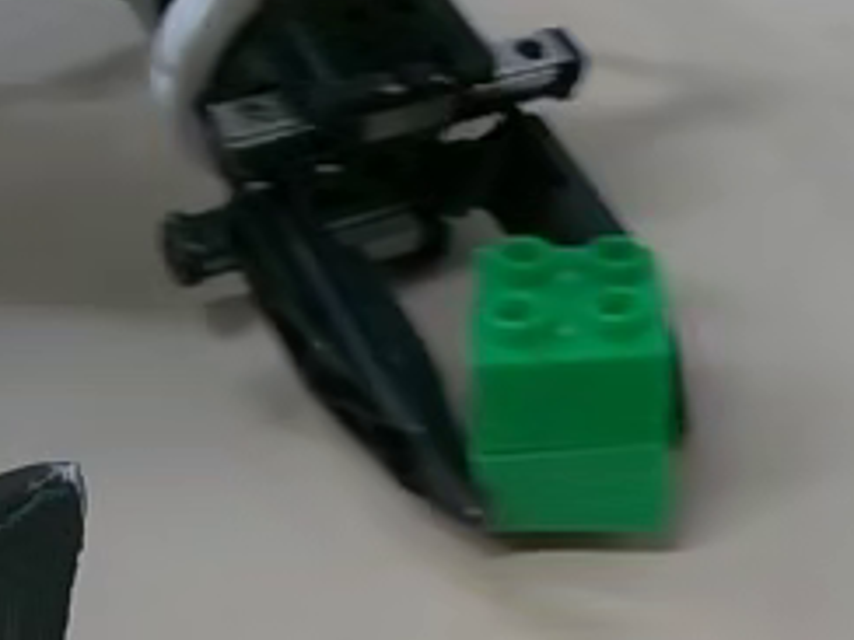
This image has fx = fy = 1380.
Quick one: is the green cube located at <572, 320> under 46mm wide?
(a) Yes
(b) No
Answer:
(a)
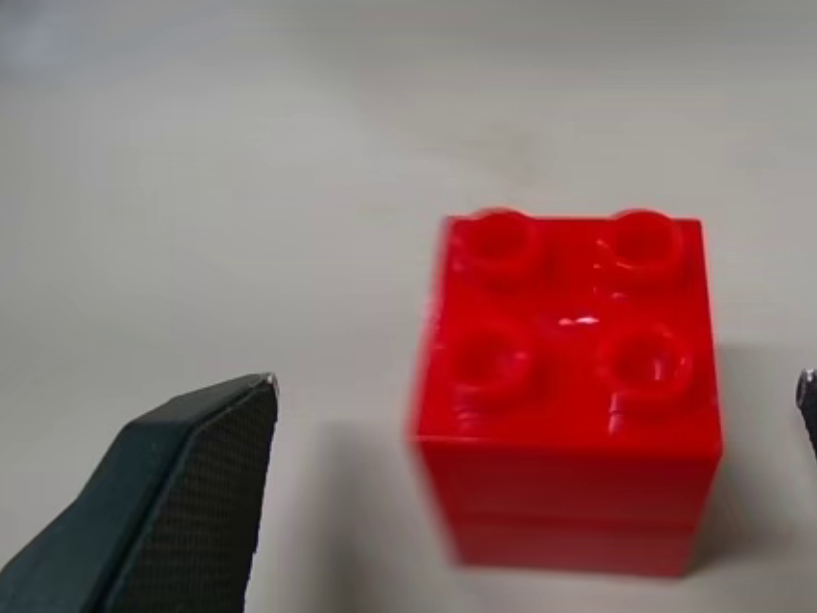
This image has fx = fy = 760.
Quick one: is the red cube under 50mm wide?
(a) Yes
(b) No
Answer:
(a)
